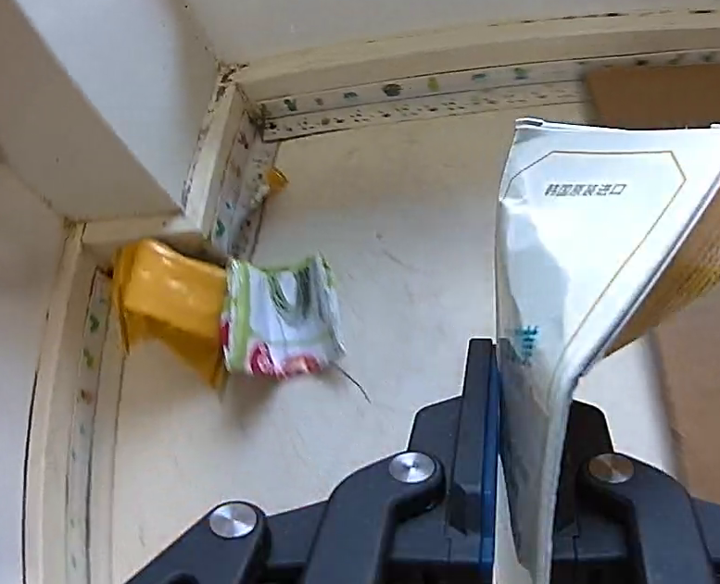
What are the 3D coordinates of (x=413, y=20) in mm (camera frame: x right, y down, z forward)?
(25, -149, 291)

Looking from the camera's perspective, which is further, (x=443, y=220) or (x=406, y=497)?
(x=443, y=220)

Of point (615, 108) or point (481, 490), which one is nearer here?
point (481, 490)

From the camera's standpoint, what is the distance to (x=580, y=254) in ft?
0.27

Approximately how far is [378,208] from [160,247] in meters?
0.12

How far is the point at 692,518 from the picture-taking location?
6.5 cm

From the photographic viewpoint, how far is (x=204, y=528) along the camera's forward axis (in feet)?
0.25

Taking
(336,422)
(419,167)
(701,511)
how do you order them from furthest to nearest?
1. (419,167)
2. (336,422)
3. (701,511)

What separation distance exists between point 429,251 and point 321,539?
229mm

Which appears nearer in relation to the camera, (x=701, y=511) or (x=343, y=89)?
(x=701, y=511)

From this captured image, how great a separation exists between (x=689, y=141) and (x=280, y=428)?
235mm

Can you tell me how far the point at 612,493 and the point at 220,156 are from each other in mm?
289

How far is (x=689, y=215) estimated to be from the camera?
0.08 meters

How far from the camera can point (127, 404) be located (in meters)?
0.31

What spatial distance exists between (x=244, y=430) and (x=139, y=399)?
0.07 m

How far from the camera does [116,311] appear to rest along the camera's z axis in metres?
0.33

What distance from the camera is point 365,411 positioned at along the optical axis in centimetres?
26.8

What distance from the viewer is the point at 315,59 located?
12.53 inches

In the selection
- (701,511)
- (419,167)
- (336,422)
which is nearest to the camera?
(701,511)

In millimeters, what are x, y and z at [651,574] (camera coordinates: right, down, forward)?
(33, 36, 57)

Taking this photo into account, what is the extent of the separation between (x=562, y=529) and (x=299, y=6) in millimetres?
293

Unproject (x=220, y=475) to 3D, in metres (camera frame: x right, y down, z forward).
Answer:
(-0.074, 0.093, 0.277)

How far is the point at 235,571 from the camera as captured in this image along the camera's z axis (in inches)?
2.68
